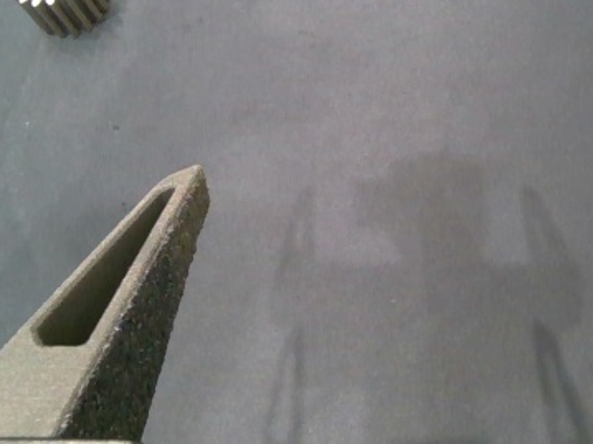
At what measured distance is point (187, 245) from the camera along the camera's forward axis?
0.115 meters

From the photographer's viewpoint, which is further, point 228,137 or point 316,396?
point 228,137

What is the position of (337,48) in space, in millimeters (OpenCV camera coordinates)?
(22, -91, 278)

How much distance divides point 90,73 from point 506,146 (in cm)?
22.1

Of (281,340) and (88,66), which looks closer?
(281,340)

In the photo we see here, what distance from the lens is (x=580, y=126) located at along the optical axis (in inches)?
9.35

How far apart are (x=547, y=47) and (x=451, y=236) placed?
0.115 m

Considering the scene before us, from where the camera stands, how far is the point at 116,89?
29.3cm

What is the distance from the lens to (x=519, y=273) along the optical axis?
21.9 cm

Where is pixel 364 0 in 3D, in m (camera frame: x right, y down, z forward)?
(0.037, -0.121, 0.286)

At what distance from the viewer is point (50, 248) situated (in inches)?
10.44

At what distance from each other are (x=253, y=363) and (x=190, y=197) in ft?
0.423

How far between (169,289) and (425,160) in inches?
6.68

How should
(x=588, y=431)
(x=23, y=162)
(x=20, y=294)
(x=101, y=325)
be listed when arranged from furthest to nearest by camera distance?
(x=23, y=162) > (x=20, y=294) > (x=588, y=431) > (x=101, y=325)

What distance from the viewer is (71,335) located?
89mm

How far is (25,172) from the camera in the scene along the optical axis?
0.284m

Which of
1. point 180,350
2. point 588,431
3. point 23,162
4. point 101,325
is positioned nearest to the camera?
point 101,325

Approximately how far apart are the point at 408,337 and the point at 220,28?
0.193 m

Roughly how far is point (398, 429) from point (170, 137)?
17.4 centimetres

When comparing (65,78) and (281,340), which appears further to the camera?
(65,78)

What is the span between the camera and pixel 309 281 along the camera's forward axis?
9.28 inches

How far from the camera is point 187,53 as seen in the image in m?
0.294

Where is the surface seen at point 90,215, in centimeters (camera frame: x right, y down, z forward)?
(-9.7, -0.3, 26.8)
